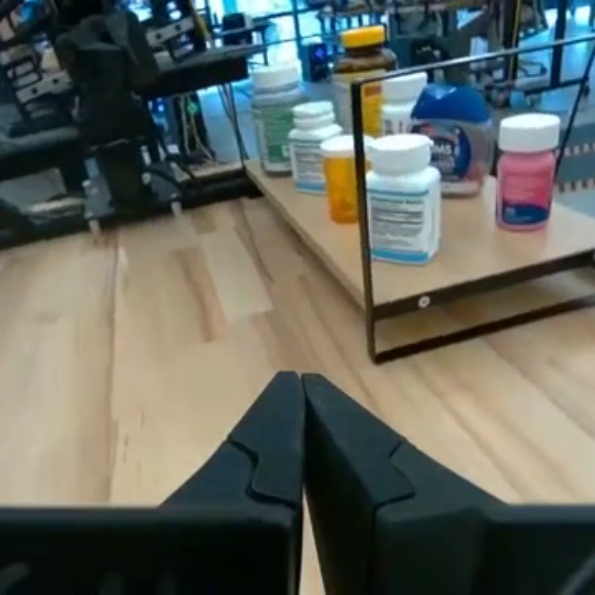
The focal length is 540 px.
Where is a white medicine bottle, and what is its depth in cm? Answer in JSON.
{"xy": [402, 180], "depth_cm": 35.9}
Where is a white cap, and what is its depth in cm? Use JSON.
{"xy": [528, 131], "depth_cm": 36.9}
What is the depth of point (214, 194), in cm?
72.2
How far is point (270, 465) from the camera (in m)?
0.07
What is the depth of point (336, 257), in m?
0.42
